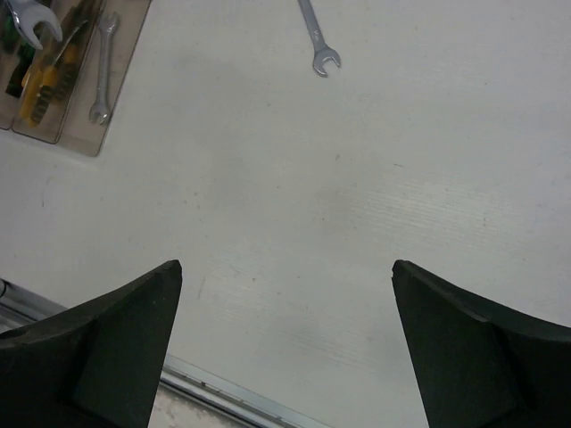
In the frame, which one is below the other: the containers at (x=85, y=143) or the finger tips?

the finger tips

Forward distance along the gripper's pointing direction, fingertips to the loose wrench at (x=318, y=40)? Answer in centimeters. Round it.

32

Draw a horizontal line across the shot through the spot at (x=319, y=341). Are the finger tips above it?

yes

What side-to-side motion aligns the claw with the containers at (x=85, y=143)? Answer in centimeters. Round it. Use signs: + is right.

-26

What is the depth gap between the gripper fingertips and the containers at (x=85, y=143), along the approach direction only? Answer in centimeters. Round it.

30

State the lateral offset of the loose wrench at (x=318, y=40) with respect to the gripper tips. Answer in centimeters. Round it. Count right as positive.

4

